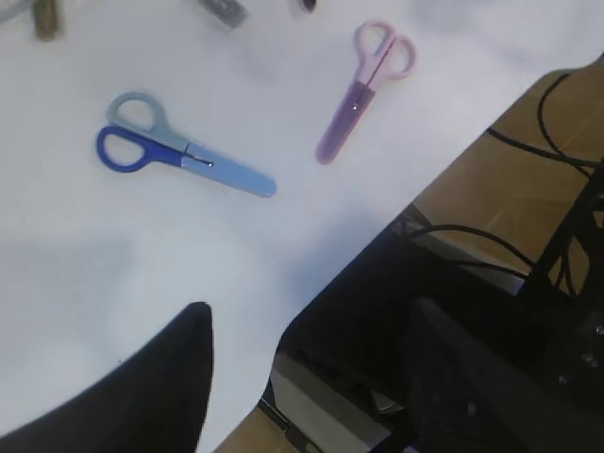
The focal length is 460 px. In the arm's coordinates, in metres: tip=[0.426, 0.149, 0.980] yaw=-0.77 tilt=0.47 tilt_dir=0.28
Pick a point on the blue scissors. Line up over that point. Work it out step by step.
Blue scissors: pixel (180, 156)
Going straight down, the gripper lands at: (231, 267)
Gap right in the picture ≈ -0.037 m
Gap up in the picture ≈ 0.077 m
Picture right, in the arm's axes = (cos(yaw), sin(yaw)) = (cos(-0.77), sin(-0.77)) = (0.718, -0.696)
Picture up, in the arm's axes = (-sin(yaw), cos(yaw)) = (0.696, 0.718)
Move = gap right × picture right + gap up × picture up = -0.037 × (0.718, -0.696) + 0.077 × (0.696, 0.718) = (0.027, 0.081) m
New position = tip + move = (0.426, 0.149) + (0.027, 0.081) = (0.453, 0.230) m
Distance to move = √(0.027² + 0.081²) = 0.085 m
Already lined up (within 0.02 m)? 0.085 ≥ 0.02, so no
